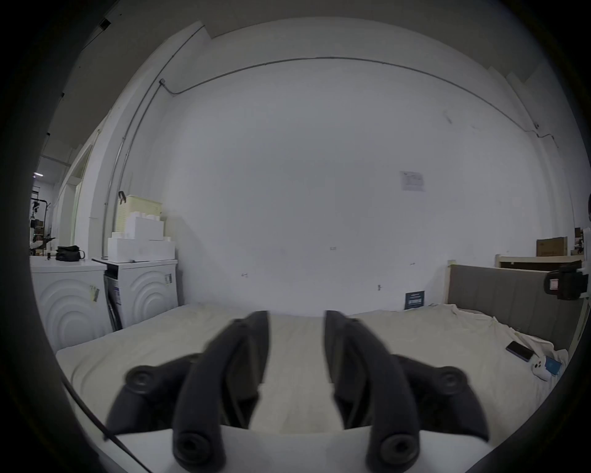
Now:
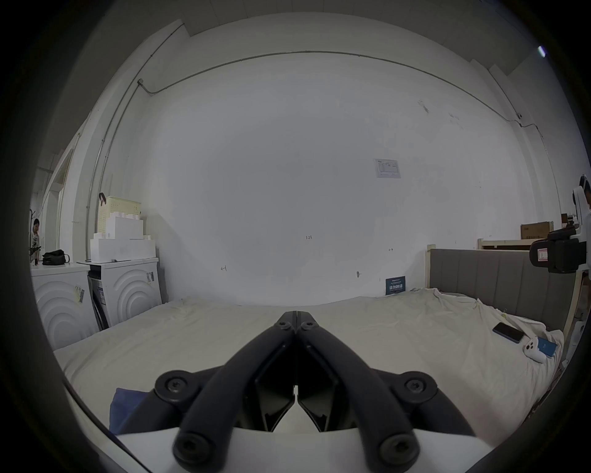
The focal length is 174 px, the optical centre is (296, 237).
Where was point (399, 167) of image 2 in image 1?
[423, 180]
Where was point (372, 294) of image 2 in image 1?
[391, 308]
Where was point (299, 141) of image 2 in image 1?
[325, 150]
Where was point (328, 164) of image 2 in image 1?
[354, 175]
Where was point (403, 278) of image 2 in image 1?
[422, 293]
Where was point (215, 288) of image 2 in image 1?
[234, 293]
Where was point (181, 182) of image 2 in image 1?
[203, 185]
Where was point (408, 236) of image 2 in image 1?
[429, 250]
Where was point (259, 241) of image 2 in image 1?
[282, 250]
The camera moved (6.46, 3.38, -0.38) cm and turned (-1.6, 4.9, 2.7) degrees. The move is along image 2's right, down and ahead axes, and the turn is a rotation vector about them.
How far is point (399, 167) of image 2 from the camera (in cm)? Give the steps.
Same point in image 1: (423, 180)
Lens distortion: too large to triangulate
Estimated depth ≈ 119.4 cm
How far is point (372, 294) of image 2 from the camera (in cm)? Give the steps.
Same point in image 1: (391, 308)
Lens distortion: too large to triangulate
Estimated depth ≈ 116.4 cm
